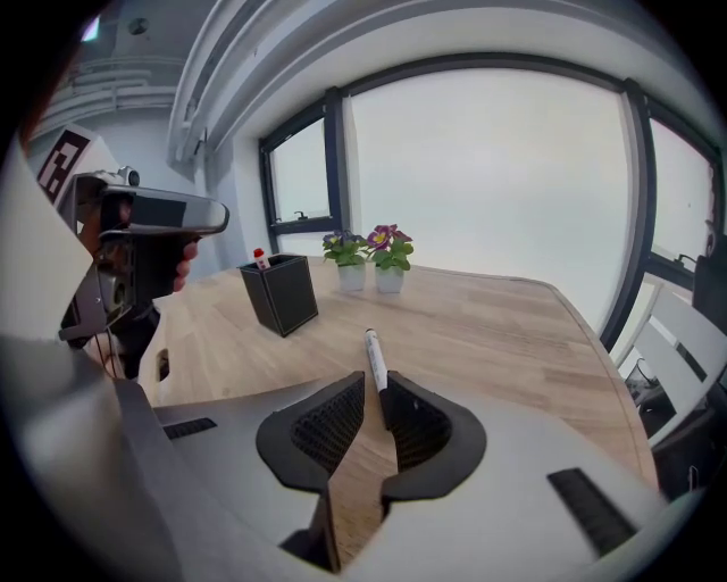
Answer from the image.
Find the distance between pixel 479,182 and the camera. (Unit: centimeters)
Looks like 63.6 centimeters.

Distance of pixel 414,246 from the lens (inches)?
36.8 inches.

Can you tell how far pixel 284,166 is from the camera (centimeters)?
About 117.0 centimeters from the camera.

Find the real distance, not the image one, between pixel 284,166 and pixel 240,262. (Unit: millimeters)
It comes to 1050 millimeters.

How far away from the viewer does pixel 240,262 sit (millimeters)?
Looks like 1529 millimeters.

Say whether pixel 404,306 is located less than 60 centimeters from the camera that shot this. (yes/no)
Yes.

